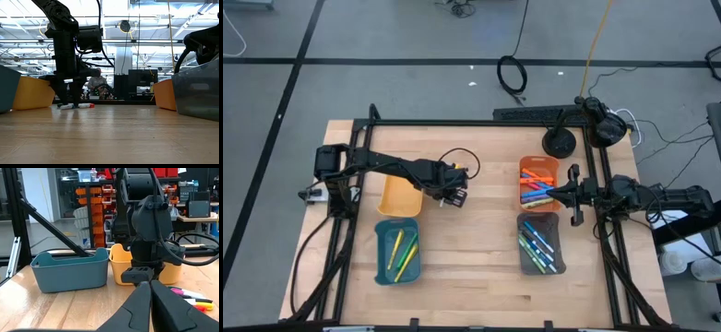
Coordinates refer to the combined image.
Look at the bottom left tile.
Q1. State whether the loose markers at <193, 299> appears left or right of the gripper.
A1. Right

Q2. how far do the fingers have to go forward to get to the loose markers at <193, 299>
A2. 30.5 centimeters

